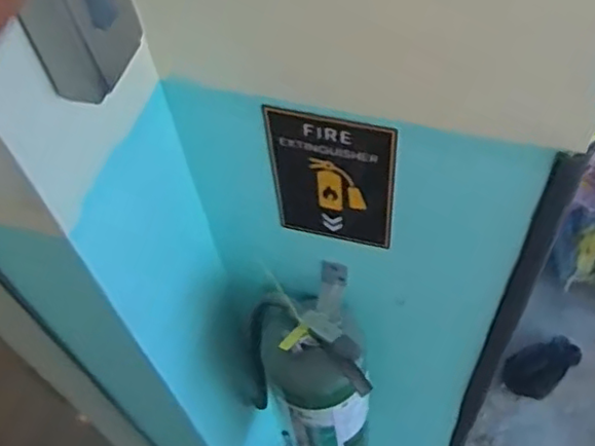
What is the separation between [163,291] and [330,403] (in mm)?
252

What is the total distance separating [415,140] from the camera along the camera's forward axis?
1.197 m

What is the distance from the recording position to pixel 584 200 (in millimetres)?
1649

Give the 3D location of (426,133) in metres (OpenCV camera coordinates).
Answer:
(0.232, -0.159, 1.186)

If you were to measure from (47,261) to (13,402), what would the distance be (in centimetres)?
77.6

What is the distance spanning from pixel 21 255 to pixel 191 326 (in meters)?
0.219

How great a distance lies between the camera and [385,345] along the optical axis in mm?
1332

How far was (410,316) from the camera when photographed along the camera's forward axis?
129.1 centimetres

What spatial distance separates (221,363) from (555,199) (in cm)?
52.1

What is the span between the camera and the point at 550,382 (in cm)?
147.9

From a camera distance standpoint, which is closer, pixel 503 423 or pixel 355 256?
pixel 355 256

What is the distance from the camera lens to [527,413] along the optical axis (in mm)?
1477

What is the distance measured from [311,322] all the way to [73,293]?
0.354 m

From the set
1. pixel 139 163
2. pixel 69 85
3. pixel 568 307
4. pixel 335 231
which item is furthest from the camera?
pixel 568 307

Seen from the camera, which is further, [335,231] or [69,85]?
[335,231]

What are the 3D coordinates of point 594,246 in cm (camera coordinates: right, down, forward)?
(72.8, 5.6, 157.8)

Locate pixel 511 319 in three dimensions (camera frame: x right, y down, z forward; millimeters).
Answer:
(255, 114, 767)

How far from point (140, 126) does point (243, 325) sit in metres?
0.383

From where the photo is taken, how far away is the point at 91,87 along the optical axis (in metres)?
0.479

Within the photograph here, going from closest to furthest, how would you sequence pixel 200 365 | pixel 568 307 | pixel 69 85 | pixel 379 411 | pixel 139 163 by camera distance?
pixel 69 85
pixel 139 163
pixel 200 365
pixel 379 411
pixel 568 307

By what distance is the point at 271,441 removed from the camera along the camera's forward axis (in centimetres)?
134.2

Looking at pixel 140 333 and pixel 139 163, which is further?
pixel 140 333

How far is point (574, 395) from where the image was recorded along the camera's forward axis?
1.482m
